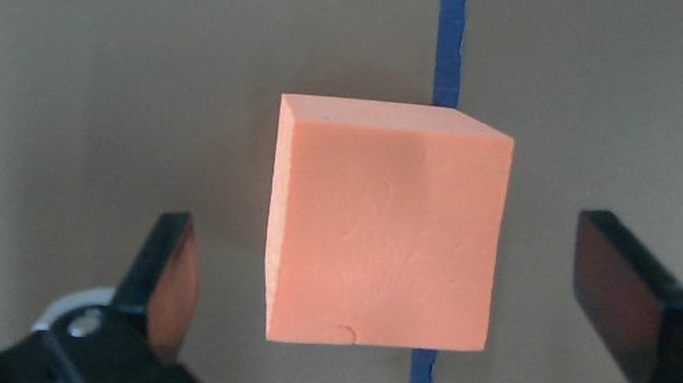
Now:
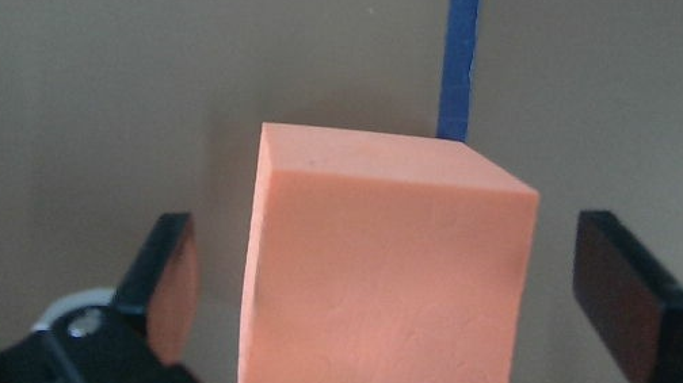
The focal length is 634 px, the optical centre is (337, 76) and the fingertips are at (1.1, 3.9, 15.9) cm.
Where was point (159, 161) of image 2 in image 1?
[195, 128]
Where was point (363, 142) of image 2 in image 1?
[369, 106]
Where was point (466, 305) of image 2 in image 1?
[455, 232]
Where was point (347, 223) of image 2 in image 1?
[356, 164]
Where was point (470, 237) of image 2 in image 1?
[457, 176]
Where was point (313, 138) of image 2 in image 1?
[326, 103]
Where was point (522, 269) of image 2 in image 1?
[501, 202]
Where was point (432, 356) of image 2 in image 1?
[428, 274]
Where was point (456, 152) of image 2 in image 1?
[447, 114]
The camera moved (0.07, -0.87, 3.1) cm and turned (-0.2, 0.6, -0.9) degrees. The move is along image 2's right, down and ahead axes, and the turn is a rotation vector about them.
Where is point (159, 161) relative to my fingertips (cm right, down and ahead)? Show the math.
Match in image 1: (195, 128)
Lens distortion: small
With the camera's turn undone = (195, 128) rotated by (0.2, -0.6, 0.9) degrees = (187, 124)
Shift in y = 124 - 161 = -37 px
Pixels from centre = 124 - 76 = 48 px
Depth = (focal length * move down - pixels from centre * move ahead) / shift = (634 * (-0.87) - 48 * 3.1) / (-37) = (-551.58 - 148.8) / (-37) = -700.38 / (-37) = 18.9 cm
Right of the camera = (x - centre x) * depth / focal length = (159 - 337) * 18.9 / 634 = -5.3 cm
Down from the camera = (y - centre y) * depth / focal length = (161 - 76) * 18.9 / 634 = 2.5 cm
From the fingertips = (right, down, depth) - fingertips = (-5.3, 2.5, 18.9) - (1.1, 3.9, 15.9) = (-6.4, -1.4, 3.0) cm
Would the fingertips close on that exact spot? no
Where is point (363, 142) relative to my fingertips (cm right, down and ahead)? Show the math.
Match in image 1: (369, 106)
Lens distortion: small
With the camera's turn undone = (369, 106) rotated by (0.2, -0.6, 0.9) degrees = (362, 104)
Shift in y = 104 - 142 = -38 px
Pixels from centre = 104 - 76 = 28 px
Depth = (focal length * move down - pixels from centre * move ahead) / shift = (634 * (-0.87) - 28 * 3.1) / (-38) = (-551.58 - 86.8) / (-38) = -638.38 / (-38) = 16.8 cm
Right of the camera = (x - centre x) * depth / focal length = (363 - 337) * 16.8 / 634 = 0.7 cm
Down from the camera = (y - centre y) * depth / focal length = (142 - 76) * 16.8 / 634 = 1.7 cm
From the fingertips = (right, down, depth) - fingertips = (0.7, 1.7, 16.8) - (1.1, 3.9, 15.9) = (-0.4, -2.2, 0.9) cm
Would the fingertips close on that exact spot? no
